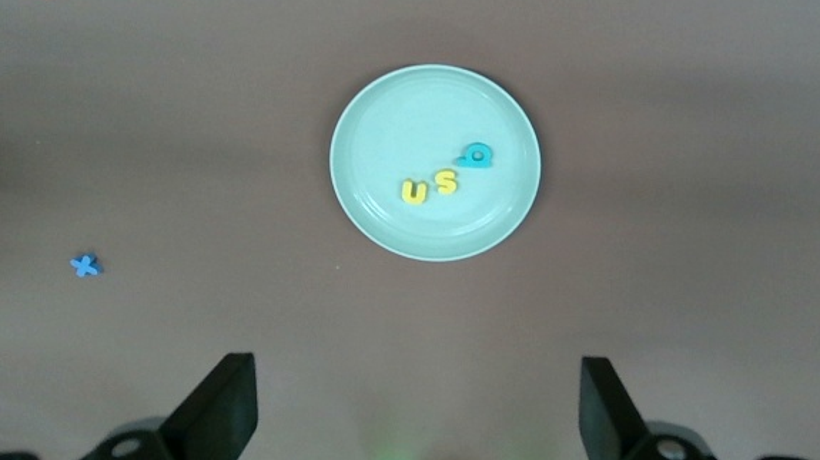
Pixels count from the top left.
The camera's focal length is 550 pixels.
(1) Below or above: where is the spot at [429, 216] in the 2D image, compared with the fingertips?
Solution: Above
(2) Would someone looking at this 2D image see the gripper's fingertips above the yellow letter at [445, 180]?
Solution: No
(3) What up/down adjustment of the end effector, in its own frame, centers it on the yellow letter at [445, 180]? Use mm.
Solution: Up: 5 mm
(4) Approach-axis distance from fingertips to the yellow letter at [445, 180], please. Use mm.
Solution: Roughly 379 mm
